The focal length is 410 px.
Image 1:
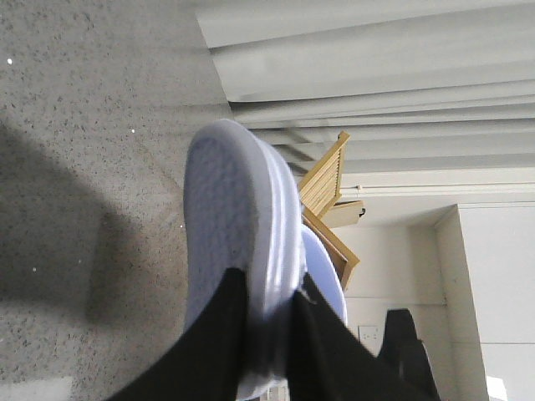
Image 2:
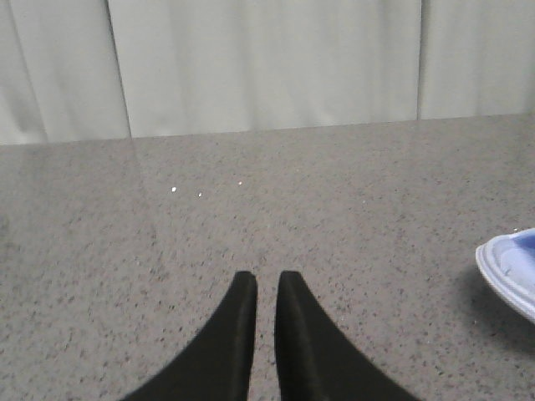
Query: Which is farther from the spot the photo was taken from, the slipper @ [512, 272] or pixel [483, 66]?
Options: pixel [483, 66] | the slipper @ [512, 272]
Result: pixel [483, 66]
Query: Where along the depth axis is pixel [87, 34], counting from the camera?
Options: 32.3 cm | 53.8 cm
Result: 53.8 cm
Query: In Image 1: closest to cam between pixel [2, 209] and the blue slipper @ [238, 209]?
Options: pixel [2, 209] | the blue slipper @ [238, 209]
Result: the blue slipper @ [238, 209]
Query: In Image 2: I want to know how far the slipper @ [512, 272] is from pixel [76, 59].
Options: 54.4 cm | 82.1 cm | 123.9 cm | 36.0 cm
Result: 54.4 cm
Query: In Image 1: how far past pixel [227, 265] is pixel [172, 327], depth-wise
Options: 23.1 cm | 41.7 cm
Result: 41.7 cm
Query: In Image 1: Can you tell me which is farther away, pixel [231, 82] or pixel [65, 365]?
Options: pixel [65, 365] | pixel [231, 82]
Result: pixel [231, 82]
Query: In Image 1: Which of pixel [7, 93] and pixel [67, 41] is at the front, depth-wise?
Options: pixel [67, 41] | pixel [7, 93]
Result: pixel [7, 93]
